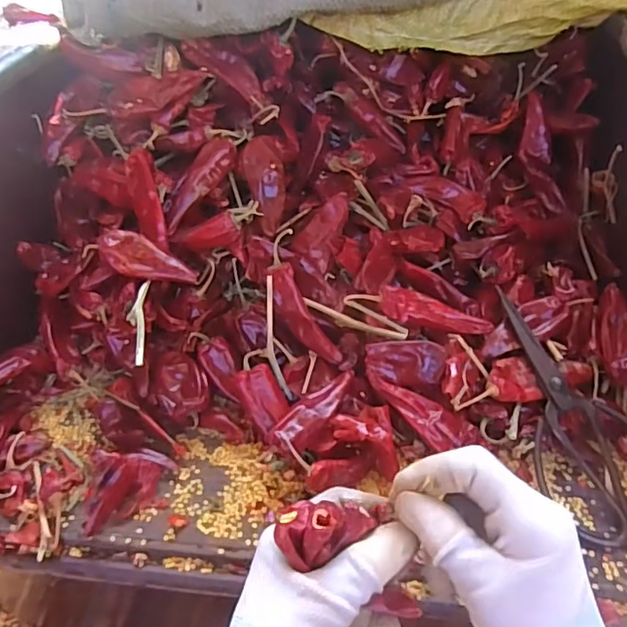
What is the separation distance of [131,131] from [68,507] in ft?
1.070

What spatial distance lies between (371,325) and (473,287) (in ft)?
0.411

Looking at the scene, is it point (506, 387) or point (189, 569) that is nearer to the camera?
point (189, 569)

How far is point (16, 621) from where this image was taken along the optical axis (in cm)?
70.8

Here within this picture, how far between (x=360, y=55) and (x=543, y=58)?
0.172 metres

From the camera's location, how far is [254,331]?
45.4cm

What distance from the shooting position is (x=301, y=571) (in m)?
0.272

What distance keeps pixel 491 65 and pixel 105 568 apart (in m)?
0.534

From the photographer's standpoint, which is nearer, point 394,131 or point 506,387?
point 506,387

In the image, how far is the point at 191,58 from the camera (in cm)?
48.2

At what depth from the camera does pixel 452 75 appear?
51.7 cm

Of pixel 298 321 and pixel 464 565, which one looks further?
pixel 298 321

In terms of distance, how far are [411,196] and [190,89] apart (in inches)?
8.54

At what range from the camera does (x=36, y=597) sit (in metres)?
0.727

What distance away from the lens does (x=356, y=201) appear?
51.2 centimetres

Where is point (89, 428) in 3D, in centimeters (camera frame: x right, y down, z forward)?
(-18.5, 9.4, 44.6)

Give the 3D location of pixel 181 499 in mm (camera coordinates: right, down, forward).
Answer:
(-97, 137, 397)

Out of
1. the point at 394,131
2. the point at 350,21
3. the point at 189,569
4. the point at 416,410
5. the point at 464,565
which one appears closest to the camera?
the point at 464,565

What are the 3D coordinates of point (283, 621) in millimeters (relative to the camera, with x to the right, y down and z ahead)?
(-14, 148, 259)

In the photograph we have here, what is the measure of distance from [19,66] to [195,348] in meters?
0.275

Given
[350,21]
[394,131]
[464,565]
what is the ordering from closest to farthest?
[464,565], [350,21], [394,131]

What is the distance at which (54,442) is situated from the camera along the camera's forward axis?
43.0 cm

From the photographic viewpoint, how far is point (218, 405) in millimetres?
454
